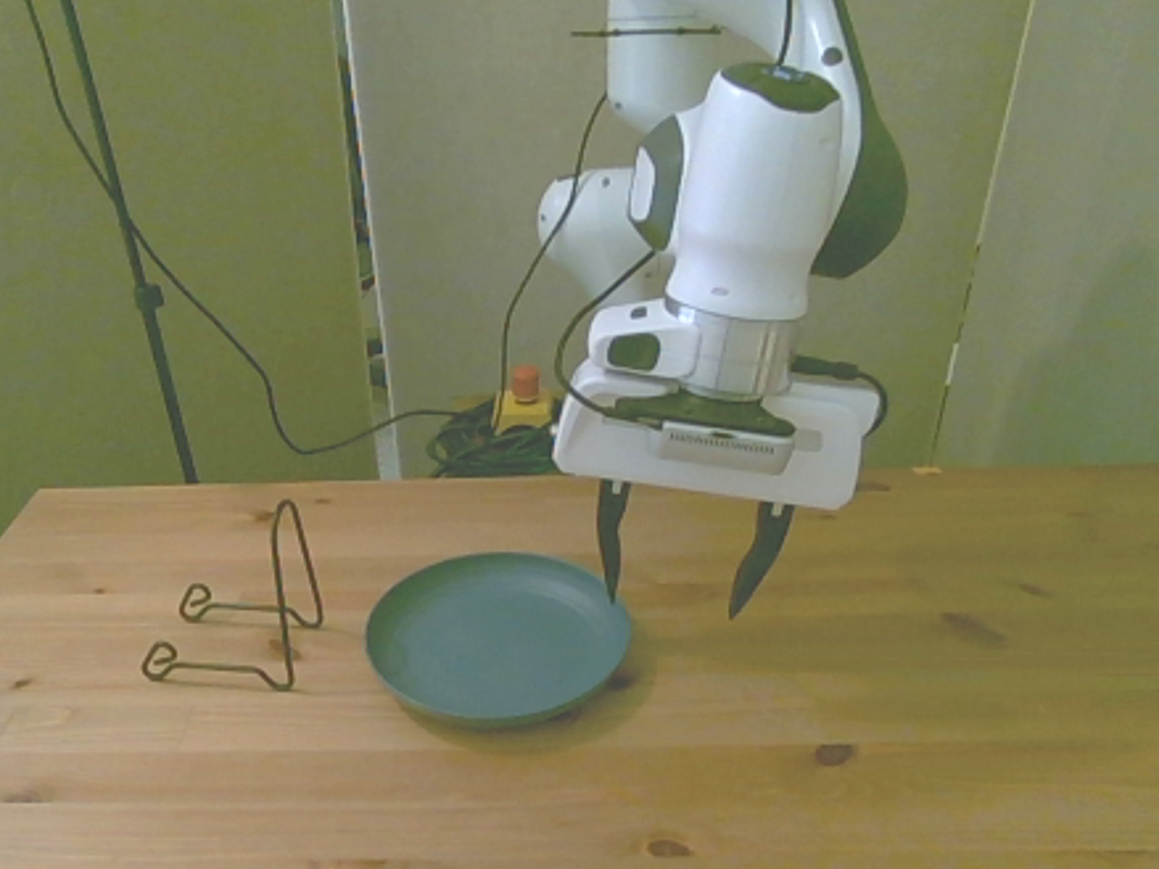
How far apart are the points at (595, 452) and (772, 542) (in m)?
0.138
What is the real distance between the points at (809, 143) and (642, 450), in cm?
20.6
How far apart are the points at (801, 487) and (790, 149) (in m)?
0.213
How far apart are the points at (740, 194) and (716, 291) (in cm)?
5.6
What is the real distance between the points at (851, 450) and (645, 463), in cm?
13.0
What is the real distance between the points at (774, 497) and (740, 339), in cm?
12.2
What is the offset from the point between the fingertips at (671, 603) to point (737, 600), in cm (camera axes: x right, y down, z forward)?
4.3, -0.3, -2.0
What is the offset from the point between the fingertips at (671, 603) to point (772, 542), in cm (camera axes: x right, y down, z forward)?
6.1, -4.3, -4.4
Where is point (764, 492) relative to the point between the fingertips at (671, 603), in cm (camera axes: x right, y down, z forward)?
4.9, -7.6, -6.8
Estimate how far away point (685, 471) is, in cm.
67.9
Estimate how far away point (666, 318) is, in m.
0.634
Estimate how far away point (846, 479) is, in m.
0.669
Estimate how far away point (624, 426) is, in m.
0.669
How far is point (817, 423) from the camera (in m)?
0.654
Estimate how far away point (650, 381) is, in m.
0.645
